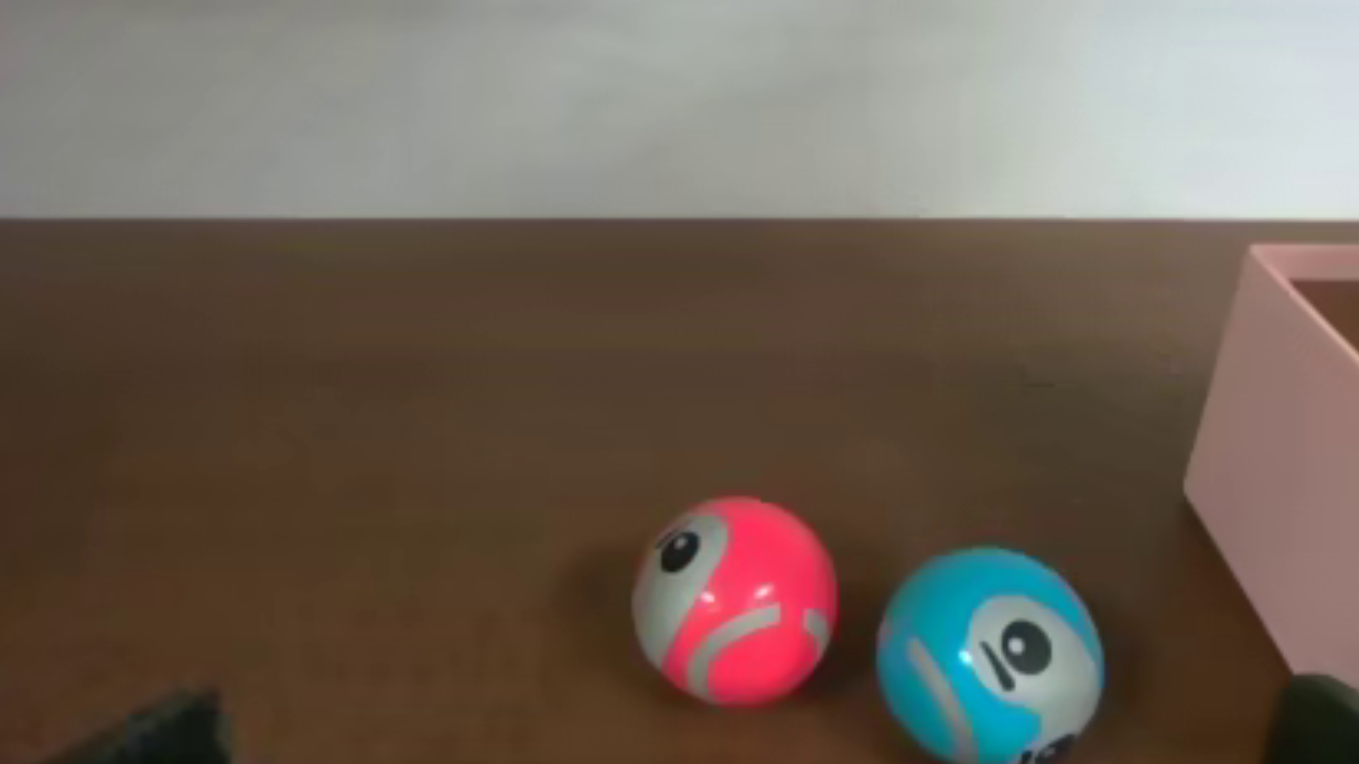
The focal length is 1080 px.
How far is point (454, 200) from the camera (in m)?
0.616
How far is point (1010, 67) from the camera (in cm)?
58.9
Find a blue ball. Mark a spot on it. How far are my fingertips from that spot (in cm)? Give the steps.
Where the fingertips would meet: pixel (754, 739), depth ≈ 9.5 cm
Blue ball: pixel (993, 656), depth ≈ 26.6 cm
Ahead = object depth - fingertip depth = 26.6 - 9.5 = 17.1 cm
Right of the fingertips ≈ 5.8 cm
Down from the fingertips ≈ 4.0 cm
Straight-line distance = sqrt(ahead^2 + right^2 + down^2) = sqrt(17.1^2 + 5.8^2 + 4.0^2) = 18.5 cm
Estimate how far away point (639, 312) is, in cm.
52.3
